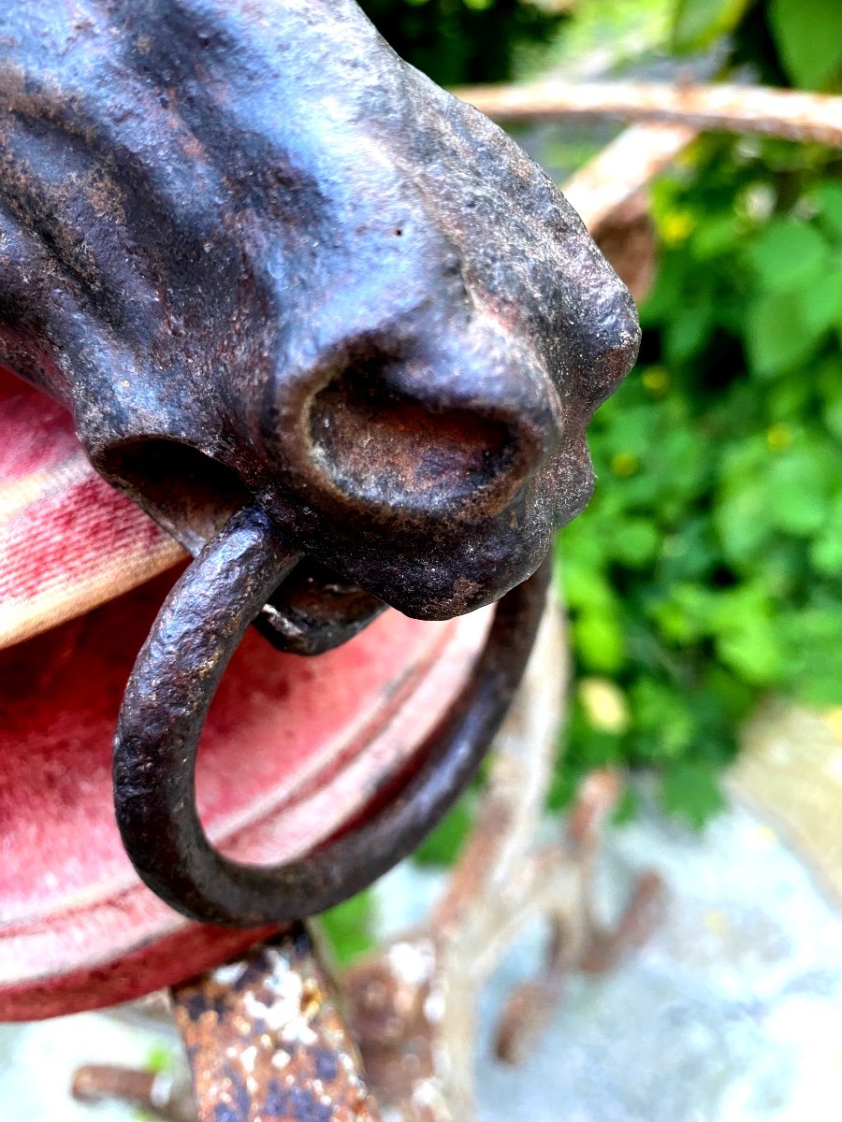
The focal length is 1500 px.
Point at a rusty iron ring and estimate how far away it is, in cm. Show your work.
Pixel: (184, 712)
Edge pixels: (117, 797), (528, 655)
Size in pixels = sqrt((528 - 117)**2 + (797 - 655)**2) = 435 px
True size ~ 7.0 cm
Depth = focal length * true size / size in pixels = 1500 * 7.0 / 435 = 24.1 cm
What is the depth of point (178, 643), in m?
0.231
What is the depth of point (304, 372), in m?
0.208
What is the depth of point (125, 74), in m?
0.221
